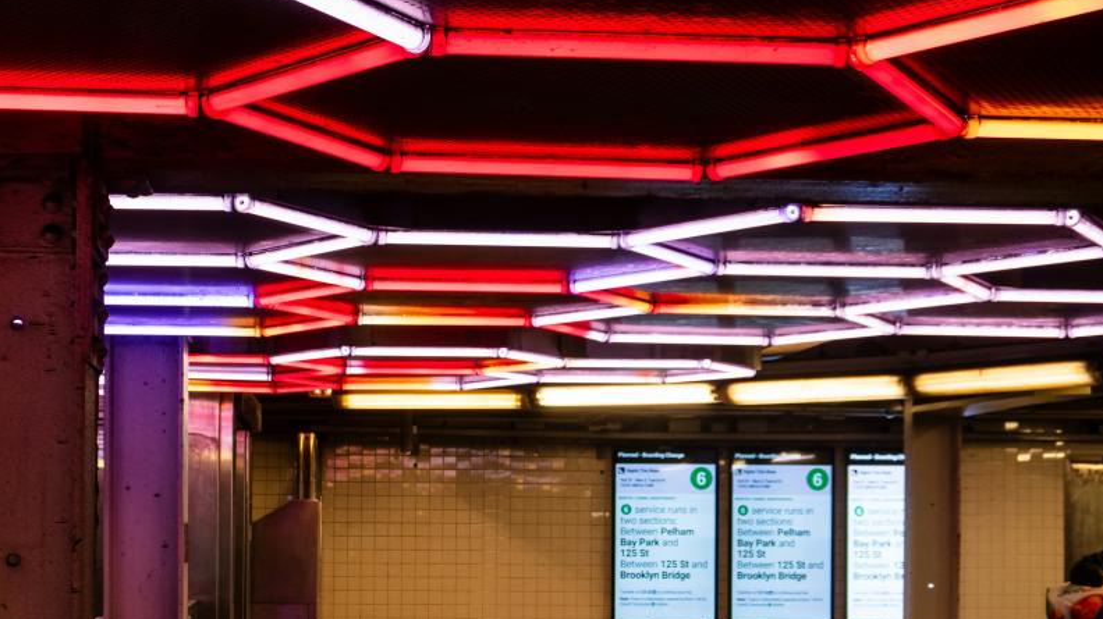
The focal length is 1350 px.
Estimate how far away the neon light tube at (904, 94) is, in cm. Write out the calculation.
Endpoints: (859, 63), (960, 136)
Actual size ≈ 33.2 cm
Apparent size = √((960 - 859)² + (136 - 63)²) = 125 px
Depth = focal length × actual size / apparent size = 1350 × 33.2 / 125 = 358.6 cm
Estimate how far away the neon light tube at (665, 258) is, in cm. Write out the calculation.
Endpoints: (624, 248), (717, 270)
Actual size ≈ 38.8 cm
Apparent size = √((717 - 624)² + (270 - 248)²) = 96 px
Depth = focal length × actual size / apparent size = 1350 × 38.8 / 96 = 545.6 cm
